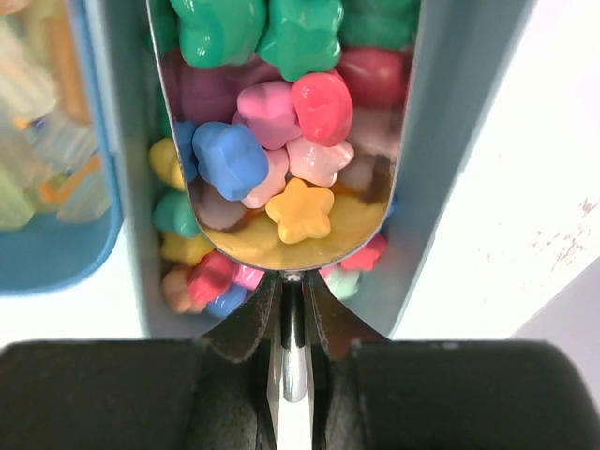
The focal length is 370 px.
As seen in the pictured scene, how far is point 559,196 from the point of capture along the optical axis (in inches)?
7.30

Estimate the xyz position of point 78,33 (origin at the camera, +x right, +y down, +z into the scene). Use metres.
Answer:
(-0.055, -0.048, 0.090)

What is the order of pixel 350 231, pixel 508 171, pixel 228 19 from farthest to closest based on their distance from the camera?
pixel 508 171, pixel 350 231, pixel 228 19

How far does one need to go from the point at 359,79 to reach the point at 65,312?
0.581 ft

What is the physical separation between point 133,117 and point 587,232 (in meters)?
0.235

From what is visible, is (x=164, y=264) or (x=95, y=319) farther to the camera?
(x=95, y=319)

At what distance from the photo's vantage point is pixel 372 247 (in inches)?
6.32

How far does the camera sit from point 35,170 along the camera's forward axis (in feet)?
0.410

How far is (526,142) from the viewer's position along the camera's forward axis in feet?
0.541

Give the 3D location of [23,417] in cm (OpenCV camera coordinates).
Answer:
(-2.2, 1.6, 3.0)

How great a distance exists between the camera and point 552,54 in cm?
14.4

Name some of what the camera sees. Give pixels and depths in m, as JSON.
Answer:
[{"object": "metal scoop", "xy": [349, 223], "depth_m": 0.117}, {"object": "pale blue tray", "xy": [450, 141], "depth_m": 0.133}]

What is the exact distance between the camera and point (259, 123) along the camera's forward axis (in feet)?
0.348

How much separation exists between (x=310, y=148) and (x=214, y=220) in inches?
1.47

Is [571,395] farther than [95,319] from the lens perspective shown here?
No

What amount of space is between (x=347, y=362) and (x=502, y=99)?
0.155 metres

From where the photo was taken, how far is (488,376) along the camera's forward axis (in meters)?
0.031

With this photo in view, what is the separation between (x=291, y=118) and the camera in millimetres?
107
